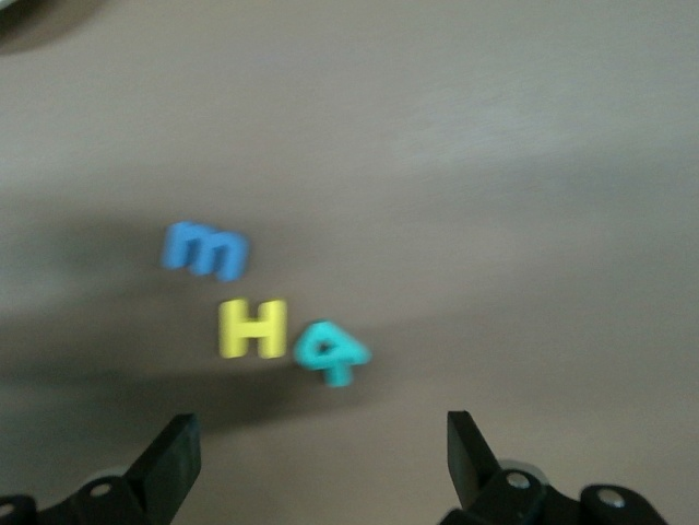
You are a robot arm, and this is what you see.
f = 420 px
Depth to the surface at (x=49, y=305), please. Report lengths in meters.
Maybe 0.218 m.
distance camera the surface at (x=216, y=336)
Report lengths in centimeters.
It's 22.9 cm away.
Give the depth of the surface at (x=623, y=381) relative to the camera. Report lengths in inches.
About 10.1 in from the camera.
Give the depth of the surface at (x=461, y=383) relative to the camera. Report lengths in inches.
9.7 in or so.
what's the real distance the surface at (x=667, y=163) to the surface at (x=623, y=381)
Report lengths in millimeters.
131 mm
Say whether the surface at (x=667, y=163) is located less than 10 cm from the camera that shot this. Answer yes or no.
No.
